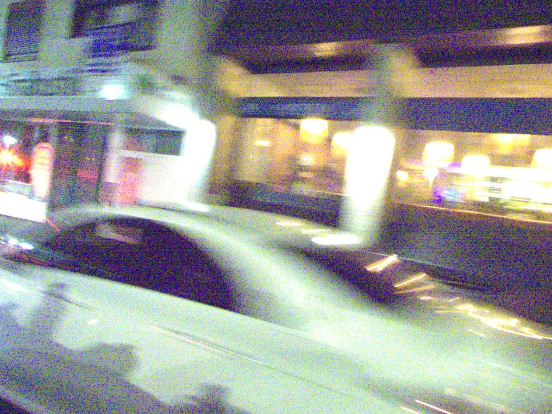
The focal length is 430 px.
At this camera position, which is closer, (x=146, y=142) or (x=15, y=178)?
(x=146, y=142)

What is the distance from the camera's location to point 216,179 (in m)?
9.63

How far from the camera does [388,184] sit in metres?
7.52

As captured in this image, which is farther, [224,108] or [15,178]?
[15,178]

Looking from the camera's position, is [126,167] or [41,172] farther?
[41,172]

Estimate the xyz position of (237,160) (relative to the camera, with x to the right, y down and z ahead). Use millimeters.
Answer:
(-879, -1019, 9829)

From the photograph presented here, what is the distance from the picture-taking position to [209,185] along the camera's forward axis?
30.7 ft

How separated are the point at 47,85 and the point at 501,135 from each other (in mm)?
9363

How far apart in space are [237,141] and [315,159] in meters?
4.11

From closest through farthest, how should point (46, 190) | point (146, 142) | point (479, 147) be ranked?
1. point (146, 142)
2. point (46, 190)
3. point (479, 147)

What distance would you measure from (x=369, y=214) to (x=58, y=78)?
7.36 metres

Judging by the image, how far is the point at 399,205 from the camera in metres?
7.73

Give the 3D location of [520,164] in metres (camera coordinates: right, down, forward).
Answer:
(7.57, -1.26, 13.39)

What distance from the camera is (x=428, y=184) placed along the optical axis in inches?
712

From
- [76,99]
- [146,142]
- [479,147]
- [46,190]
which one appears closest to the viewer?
[76,99]

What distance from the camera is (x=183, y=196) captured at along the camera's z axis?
9633 mm

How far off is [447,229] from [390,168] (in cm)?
138

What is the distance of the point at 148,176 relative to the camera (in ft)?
33.7

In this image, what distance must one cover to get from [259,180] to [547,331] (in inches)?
294

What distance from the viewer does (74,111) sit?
953 centimetres

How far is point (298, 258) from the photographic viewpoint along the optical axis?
2.09m

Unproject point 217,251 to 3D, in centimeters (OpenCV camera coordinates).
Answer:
(-30, 22, 218)

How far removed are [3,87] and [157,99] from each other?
504cm
